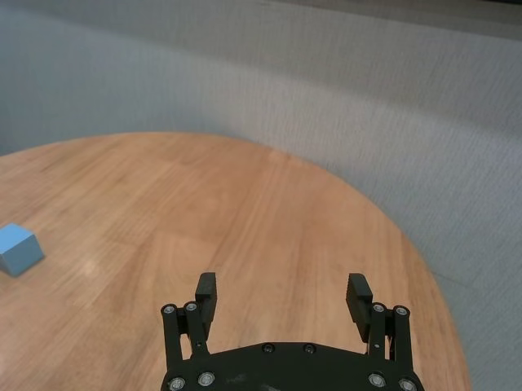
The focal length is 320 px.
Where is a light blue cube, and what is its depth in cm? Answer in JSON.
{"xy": [18, 248], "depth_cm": 27.9}
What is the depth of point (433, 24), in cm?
34.8
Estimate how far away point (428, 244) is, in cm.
47.3
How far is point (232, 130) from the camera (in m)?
0.55
